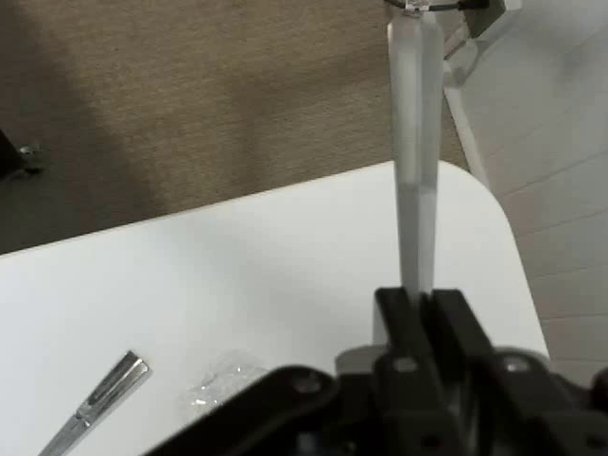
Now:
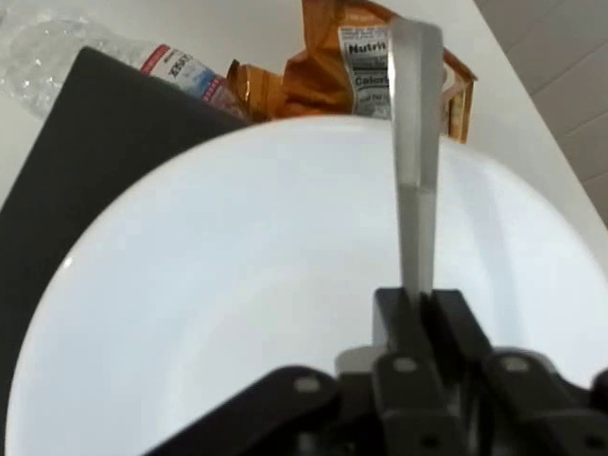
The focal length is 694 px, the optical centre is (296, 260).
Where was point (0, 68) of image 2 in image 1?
[192, 401]
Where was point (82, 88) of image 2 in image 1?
out of view
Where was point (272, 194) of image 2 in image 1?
out of view
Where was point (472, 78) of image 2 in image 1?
out of view
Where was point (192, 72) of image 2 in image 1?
out of view
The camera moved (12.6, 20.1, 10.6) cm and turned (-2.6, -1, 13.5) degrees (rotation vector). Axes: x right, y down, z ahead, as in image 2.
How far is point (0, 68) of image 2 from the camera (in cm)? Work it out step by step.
Same point in image 1: (192, 401)
Lens distortion: small
With the camera's turn undone = (192, 401) rotated by (2.6, 1, -13.5) degrees = (237, 387)
Shift in y = 387 - 68 = 319 px
Pixels from centre = 387 - 260 = 127 px
Depth = (focal length * move down - pixels from centre * move ahead) / shift = (694 * 20.1 - 127 * 10.6) / 319 = (13949.4 - 1346.2) / 319 = 12603.2 / 319 = 39.5 cm
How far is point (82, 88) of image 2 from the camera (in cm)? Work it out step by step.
Same point in image 1: out of view, so can't triangulate
Depth ≈ 20.0 cm
